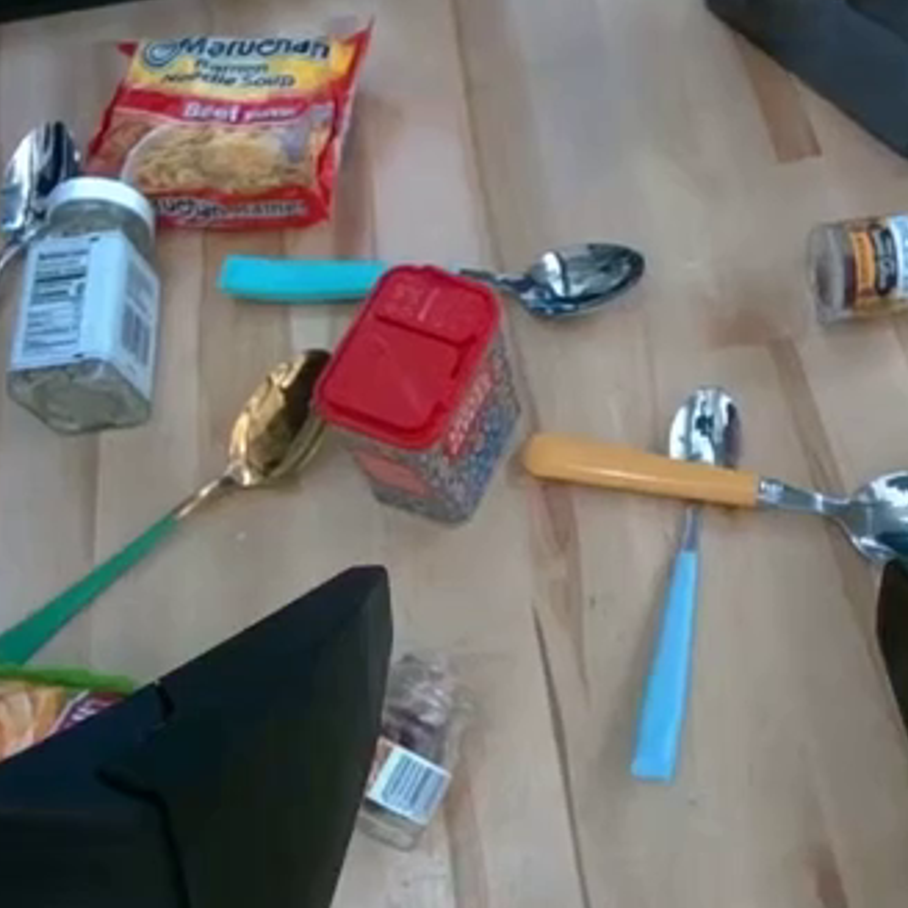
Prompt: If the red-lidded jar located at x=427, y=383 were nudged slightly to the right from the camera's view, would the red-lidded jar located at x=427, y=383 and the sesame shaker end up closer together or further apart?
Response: further apart

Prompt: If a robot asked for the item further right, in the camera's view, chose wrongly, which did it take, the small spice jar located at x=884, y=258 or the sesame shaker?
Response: the sesame shaker

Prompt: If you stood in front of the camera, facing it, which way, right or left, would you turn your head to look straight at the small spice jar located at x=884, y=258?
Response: left

